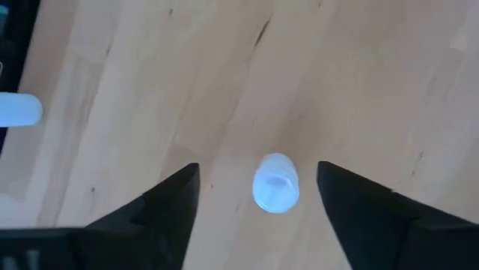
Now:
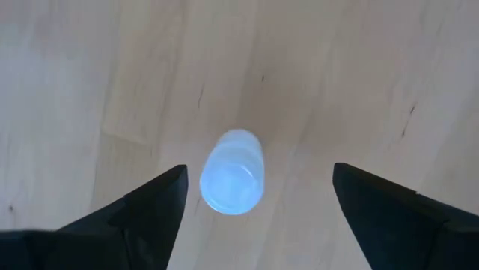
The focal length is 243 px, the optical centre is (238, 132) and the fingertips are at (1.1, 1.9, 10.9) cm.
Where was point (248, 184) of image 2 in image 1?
[286, 191]
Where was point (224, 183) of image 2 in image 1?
[270, 188]
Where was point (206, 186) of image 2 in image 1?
[257, 189]
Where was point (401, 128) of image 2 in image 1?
[412, 168]
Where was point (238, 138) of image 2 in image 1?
[278, 159]
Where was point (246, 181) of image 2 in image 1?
[286, 189]
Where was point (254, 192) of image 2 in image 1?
[291, 198]
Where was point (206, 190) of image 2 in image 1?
[258, 193]
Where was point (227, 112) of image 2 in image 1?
[270, 139]
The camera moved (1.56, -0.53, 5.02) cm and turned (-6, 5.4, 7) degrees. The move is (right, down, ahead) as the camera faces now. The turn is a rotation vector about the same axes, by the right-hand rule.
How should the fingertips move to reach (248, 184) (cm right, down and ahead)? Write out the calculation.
Same point in image 1: (286, 191)
Lens distortion: small
With the camera's turn undone = (286, 191) rotated by (6, -5.4, -7) degrees = (267, 159)
Shift in y = 159 - 184 = -25 px
Pixels from centre = 159 - 132 = 27 px
Depth = (focal length * move down - pixels from centre * move ahead) / shift = (243 * (-0.53) - 27 * 5.02) / (-25) = (-128.79 - 135.54) / (-25) = -264.33 / (-25) = 10.6 cm
Right of the camera = (x - centre x) * depth / focal length = (248 - 238) * 10.6 / 243 = 0.4 cm
Down from the camera = (y - centre y) * depth / focal length = (184 - 132) * 10.6 / 243 = 2.3 cm
From the fingertips = (right, down, depth) - fingertips = (0.4, 2.3, 10.6) - (1.1, 1.9, 10.9) = (-0.7, 0.4, -0.3) cm
If I closed now, would that point be between the fingertips? yes
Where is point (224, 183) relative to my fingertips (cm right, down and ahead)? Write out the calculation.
Same point in image 1: (270, 188)
Lens distortion: small
With the camera's turn undone = (270, 188) rotated by (6, -5.4, -7) degrees = (251, 159)
Shift in x = 251 - 224 = 27 px
Pixels from centre = 251 - 238 = 13 px
Depth = (focal length * move right - pixels from centre * move ahead) / shift = (243 * 1.56 - 13 * 5.02) / 27 = (379.08 - 65.26) / 27 = 313.82 / 27 = 11.6 cm
Right of the camera = (x - centre x) * depth / focal length = (224 - 238) * 11.6 / 243 = -0.7 cm
Down from the camera = (y - centre y) * depth / focal length = (183 - 132) * 11.6 / 243 = 2.4 cm
From the fingertips = (right, down, depth) - fingertips = (-0.7, 2.4, 11.6) - (1.1, 1.9, 10.9) = (-1.8, 0.5, 0.7) cm
If I closed now, would that point be between the fingertips? yes
